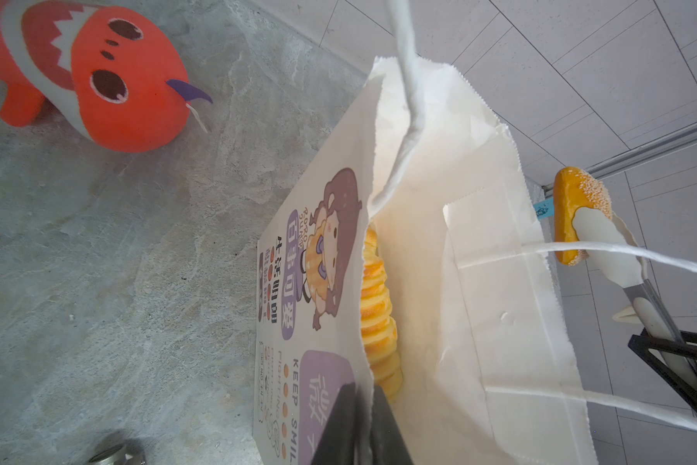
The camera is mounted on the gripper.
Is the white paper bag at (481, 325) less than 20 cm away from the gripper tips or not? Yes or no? Yes.
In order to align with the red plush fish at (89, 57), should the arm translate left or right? Left, I think.
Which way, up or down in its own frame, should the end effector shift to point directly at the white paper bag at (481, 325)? Shift down.
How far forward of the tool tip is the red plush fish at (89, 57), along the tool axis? 19.2 cm more.
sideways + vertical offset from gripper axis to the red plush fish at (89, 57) It's 21.6 cm left and 12.1 cm up.
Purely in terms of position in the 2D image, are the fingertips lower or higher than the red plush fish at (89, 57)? In the 2D image, the fingertips appear lower than the red plush fish at (89, 57).
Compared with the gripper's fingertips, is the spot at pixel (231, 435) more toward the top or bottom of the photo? The spot at pixel (231, 435) is closer to the bottom edge than the gripper's fingertips.
